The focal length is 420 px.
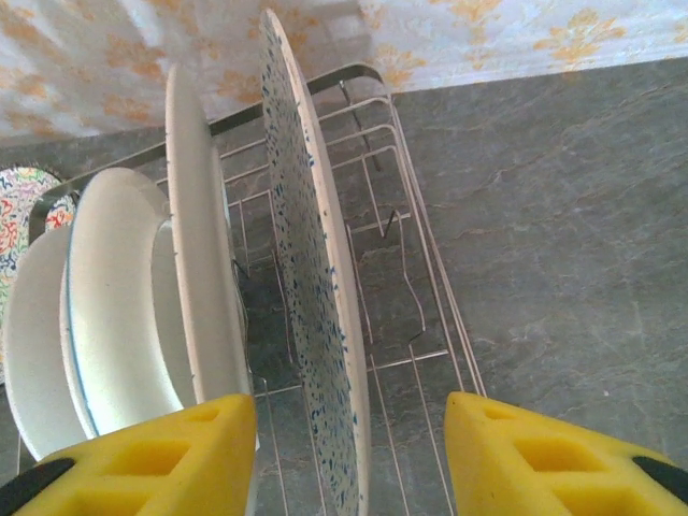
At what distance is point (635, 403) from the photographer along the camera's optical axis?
0.280 meters

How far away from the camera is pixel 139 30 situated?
0.332 meters

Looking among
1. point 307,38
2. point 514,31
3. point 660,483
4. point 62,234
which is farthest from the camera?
point 307,38

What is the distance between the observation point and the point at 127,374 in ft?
0.621

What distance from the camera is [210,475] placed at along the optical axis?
0.213 feet

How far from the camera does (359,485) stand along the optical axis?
0.127 metres

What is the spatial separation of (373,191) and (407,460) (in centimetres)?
22.0

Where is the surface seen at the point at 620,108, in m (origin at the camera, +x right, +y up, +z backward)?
(0.213, 0.115, -0.326)

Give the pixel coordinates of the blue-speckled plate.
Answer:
(306, 270)

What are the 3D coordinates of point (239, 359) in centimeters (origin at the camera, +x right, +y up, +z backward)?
(-4.2, -4.1, -16.3)

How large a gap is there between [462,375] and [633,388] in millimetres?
113

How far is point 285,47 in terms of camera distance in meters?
0.134

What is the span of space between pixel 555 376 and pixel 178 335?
25.5cm

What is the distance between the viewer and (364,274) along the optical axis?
358 millimetres

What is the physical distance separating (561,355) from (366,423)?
23.5cm

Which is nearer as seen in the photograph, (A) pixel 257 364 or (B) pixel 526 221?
(B) pixel 526 221

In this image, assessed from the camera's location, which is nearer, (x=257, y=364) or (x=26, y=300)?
(x=26, y=300)

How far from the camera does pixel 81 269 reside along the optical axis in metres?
0.182
